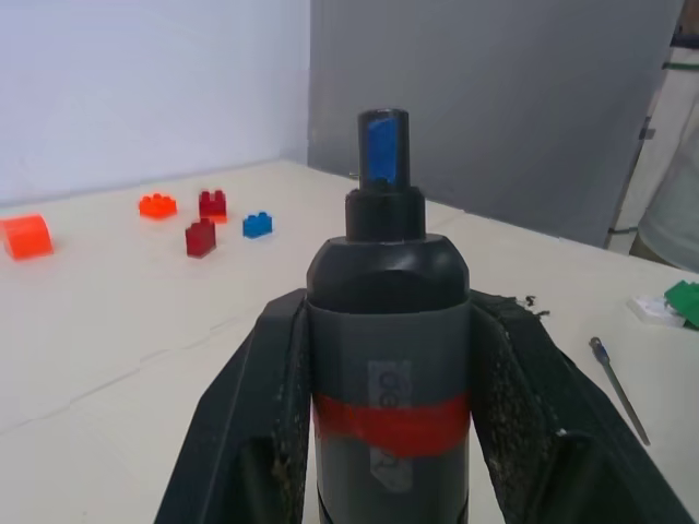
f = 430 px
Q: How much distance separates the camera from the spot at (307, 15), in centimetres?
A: approx. 76.7 centimetres
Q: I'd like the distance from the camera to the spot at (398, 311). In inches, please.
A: approx. 2.9 inches
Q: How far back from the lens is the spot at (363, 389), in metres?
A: approx. 0.078 metres
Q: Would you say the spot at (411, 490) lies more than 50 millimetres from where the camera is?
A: yep
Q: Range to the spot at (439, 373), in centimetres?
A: approx. 7.7 centimetres
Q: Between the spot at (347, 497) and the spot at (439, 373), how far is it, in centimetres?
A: approx. 3.2 centimetres
